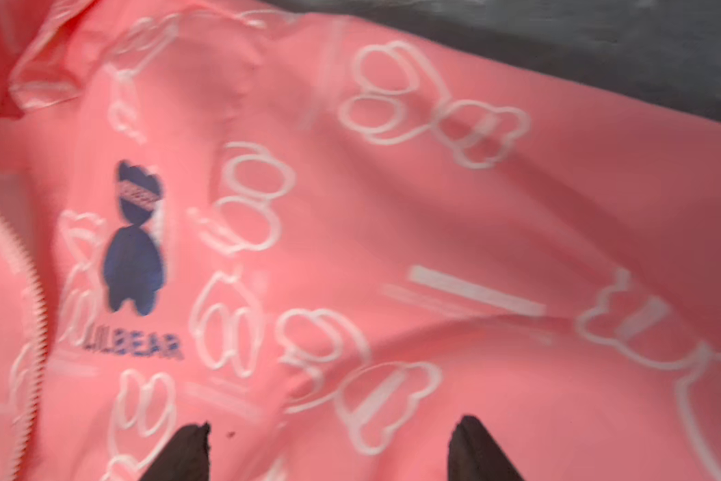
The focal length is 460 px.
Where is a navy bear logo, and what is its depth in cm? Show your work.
Position in the image: (134, 265)
Edges: (130, 300), (148, 173)
Apparent size = √((148 - 130)² + (300 - 173)²) = 128 px
True size ≈ 5.8 cm
Depth = focal length · true size / apparent size = 460 · 5.8 / 128 = 20.8 cm
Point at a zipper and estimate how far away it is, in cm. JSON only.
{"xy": [20, 258], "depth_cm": 26.3}
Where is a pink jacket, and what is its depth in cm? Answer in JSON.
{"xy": [152, 204], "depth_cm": 21.1}
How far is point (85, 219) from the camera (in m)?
0.243
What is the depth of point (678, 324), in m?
0.132
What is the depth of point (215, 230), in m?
0.187
